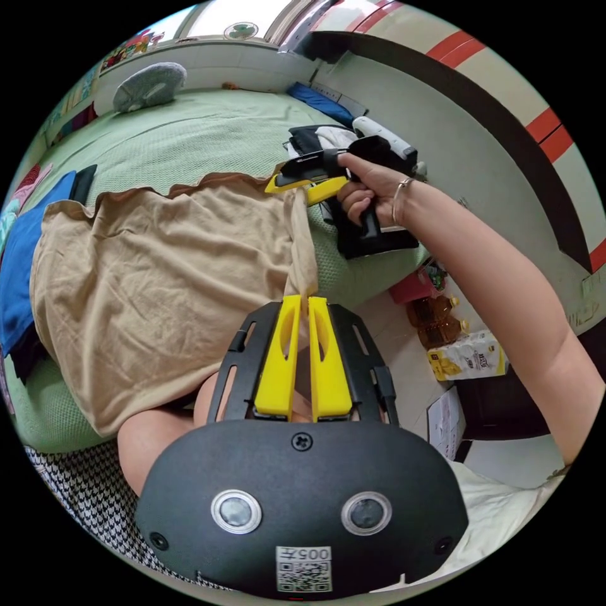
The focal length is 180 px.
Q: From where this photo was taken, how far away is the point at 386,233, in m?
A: Maybe 0.353 metres.
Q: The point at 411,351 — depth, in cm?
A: Somewhere near 111.5 centimetres.
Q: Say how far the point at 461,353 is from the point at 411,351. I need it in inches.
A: approx 14.8 inches
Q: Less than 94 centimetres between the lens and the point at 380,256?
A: yes
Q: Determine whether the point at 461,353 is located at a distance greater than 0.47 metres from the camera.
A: yes
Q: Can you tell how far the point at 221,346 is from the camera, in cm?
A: 22.3 centimetres, roughly.
